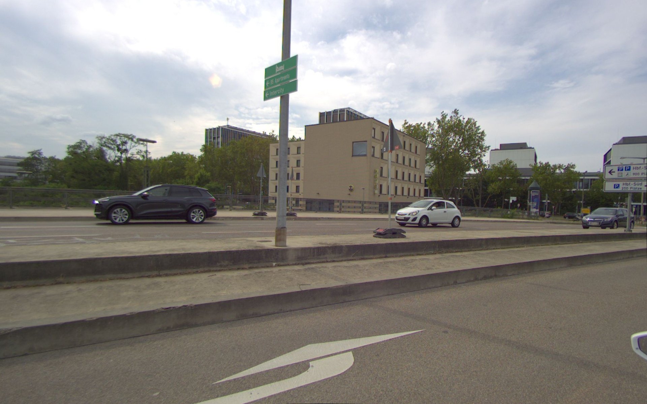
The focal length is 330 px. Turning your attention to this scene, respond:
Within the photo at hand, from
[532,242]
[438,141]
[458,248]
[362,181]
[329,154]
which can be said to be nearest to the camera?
[458,248]

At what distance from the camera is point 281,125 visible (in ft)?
20.5

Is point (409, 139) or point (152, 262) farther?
point (409, 139)

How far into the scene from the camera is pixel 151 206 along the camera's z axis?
1367 centimetres

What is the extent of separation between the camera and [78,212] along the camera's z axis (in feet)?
50.3

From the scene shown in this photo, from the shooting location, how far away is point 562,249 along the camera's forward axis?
928cm

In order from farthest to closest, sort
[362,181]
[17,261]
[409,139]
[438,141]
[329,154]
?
[438,141] → [409,139] → [329,154] → [362,181] → [17,261]

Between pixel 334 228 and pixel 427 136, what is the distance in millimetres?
71701

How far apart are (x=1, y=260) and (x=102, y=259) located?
1.26 m

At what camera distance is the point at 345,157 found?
173 ft

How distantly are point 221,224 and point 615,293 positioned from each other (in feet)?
39.7

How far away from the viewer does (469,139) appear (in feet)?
230

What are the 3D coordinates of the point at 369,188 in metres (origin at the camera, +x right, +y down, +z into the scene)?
(6.70, -2.38, 51.33)

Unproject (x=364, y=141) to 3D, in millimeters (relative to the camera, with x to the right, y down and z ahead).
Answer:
(6135, -9686, 52944)

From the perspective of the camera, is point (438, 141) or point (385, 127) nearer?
point (385, 127)

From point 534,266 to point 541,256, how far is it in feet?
1.28

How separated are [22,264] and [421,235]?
309 inches

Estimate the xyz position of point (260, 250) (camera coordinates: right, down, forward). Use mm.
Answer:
(-1156, 799, 5915)

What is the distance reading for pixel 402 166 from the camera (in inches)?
2444

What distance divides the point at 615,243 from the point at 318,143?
47.1 m

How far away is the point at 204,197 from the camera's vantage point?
14789 millimetres

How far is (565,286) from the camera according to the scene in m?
6.27

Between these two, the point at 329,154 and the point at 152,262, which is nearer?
the point at 152,262
